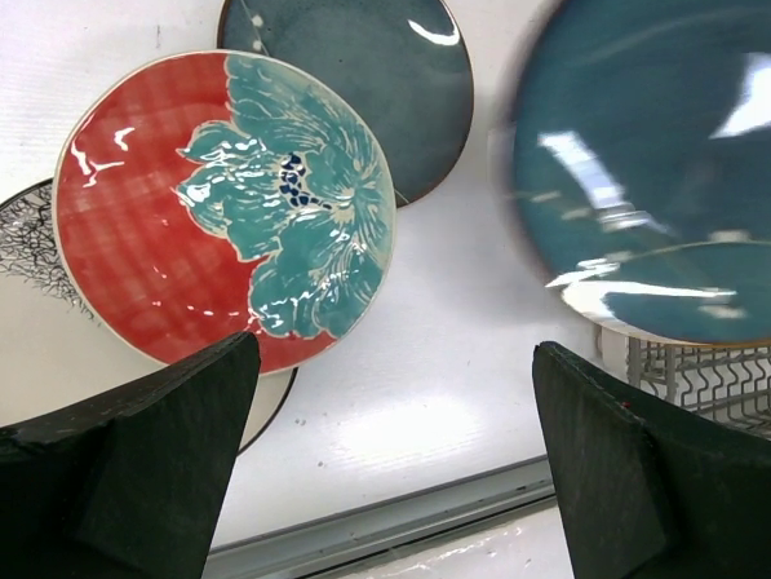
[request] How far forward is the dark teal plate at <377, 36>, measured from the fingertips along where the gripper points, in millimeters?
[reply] 345
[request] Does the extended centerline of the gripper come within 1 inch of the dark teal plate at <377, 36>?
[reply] No.
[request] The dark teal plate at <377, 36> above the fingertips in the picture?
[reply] Yes.
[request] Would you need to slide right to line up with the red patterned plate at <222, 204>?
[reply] No.
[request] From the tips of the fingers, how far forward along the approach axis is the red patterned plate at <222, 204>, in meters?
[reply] 0.181
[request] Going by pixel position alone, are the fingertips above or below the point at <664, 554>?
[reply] Above.
